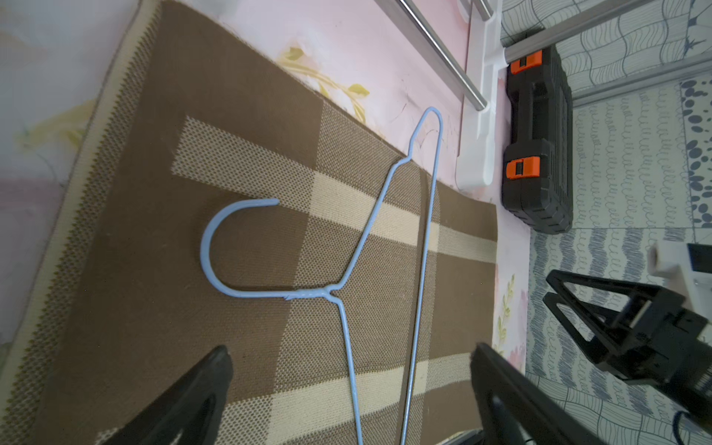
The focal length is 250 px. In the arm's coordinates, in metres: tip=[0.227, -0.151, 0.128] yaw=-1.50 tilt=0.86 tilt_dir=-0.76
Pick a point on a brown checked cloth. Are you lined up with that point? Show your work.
Brown checked cloth: pixel (208, 132)
Spot straight below the gripper: (263, 308)
Offset right in the picture ≈ -0.035 m
Offset up in the picture ≈ 0.100 m
Picture right, in the arm's axes = (cos(yaw), sin(yaw)) = (cos(-1.50), sin(-1.50)) = (0.071, -0.997)
Picture up, in the arm's axes = (-sin(yaw), cos(yaw)) = (0.997, 0.071)
Move = offset right × picture right + offset up × picture up = -0.035 × (0.071, -0.997) + 0.100 × (0.997, 0.071) = (0.097, 0.042) m
Target = tip + move = (0.227, -0.151) + (0.097, 0.042) = (0.324, -0.109) m
Length of the move = √(0.097² + 0.042²) = 0.106 m
Lined up (within 0.02 m)? 0.106 ≥ 0.02, so no
